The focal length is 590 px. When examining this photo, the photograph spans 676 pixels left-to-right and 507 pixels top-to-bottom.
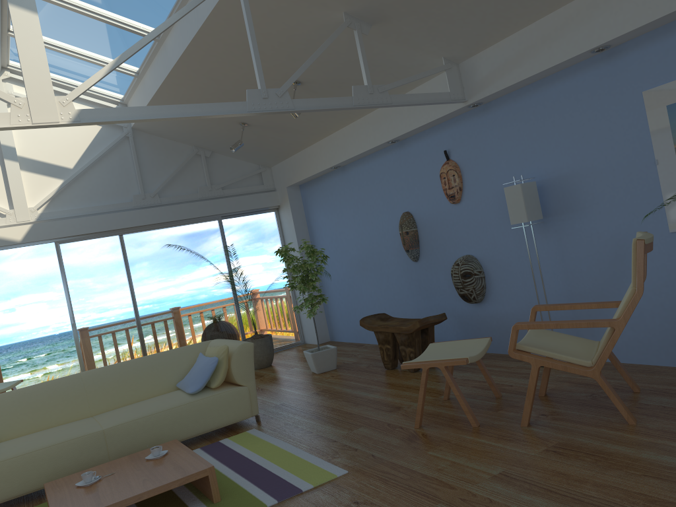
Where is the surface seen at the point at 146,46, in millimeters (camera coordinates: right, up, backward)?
(-1934, 2094, -5924)

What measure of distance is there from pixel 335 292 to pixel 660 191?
4564 millimetres

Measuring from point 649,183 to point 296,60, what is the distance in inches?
119

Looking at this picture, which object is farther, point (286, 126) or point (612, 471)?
point (286, 126)

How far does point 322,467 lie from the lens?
340cm

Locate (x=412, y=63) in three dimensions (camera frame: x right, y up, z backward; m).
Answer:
(0.64, 1.62, -4.98)

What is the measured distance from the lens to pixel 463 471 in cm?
297

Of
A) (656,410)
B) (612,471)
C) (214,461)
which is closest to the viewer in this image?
(612,471)

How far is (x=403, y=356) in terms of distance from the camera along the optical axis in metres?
5.38

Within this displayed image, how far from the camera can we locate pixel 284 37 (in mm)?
4832

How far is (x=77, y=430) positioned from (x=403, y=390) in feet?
8.03

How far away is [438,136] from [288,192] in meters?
2.98

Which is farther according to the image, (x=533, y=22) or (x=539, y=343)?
(x=533, y=22)

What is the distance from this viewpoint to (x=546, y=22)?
411cm

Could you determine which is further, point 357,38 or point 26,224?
point 26,224

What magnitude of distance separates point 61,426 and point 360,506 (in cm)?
262

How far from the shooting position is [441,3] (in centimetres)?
412

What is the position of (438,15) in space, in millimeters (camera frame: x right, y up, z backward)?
(733, 1733, -4263)

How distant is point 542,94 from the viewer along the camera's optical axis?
4.48 m

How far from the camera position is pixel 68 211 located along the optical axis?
6.94 meters

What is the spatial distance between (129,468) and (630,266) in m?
3.55

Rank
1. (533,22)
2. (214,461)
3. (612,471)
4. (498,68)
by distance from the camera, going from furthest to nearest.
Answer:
(498,68)
(533,22)
(214,461)
(612,471)

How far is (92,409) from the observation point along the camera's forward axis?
4604mm
